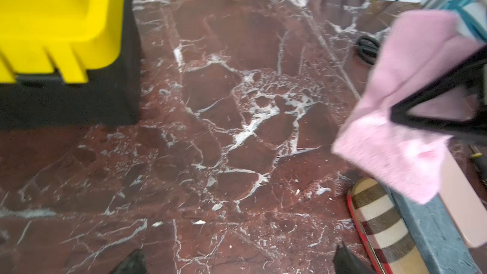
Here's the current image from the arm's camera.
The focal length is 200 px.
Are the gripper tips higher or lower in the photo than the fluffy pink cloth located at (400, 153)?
Lower

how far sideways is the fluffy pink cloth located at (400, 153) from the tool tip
Right 0.154m

